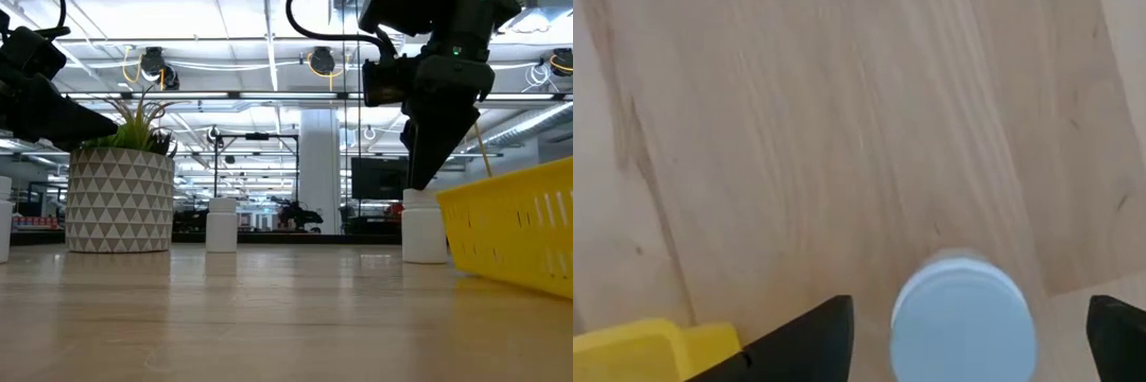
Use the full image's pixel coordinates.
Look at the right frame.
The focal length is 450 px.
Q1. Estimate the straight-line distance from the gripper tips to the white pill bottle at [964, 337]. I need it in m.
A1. 0.010 m

